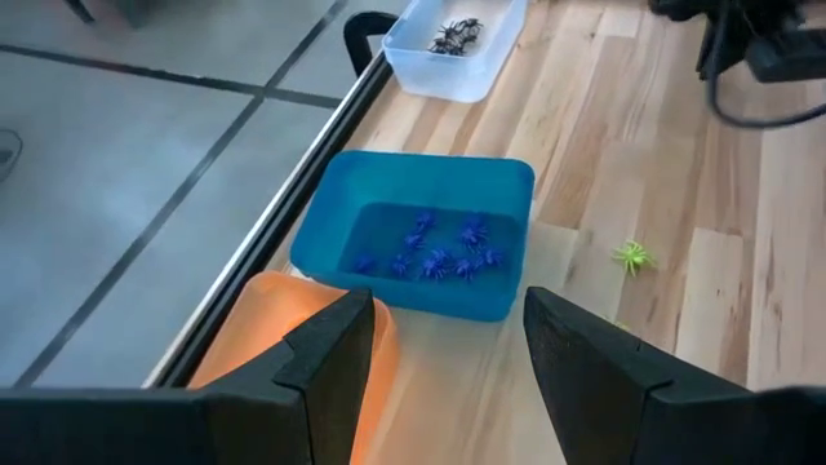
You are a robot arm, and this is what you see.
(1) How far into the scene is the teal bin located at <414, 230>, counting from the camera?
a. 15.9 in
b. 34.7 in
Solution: a. 15.9 in
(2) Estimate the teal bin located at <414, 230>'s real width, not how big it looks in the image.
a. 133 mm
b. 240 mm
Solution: a. 133 mm
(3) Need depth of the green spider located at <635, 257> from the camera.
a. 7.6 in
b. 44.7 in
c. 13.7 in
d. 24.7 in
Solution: c. 13.7 in
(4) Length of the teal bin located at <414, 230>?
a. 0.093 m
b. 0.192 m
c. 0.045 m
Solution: b. 0.192 m
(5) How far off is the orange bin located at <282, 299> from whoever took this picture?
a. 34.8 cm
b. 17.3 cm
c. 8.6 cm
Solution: a. 34.8 cm
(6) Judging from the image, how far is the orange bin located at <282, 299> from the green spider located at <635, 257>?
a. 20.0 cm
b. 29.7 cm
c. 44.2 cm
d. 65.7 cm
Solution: b. 29.7 cm
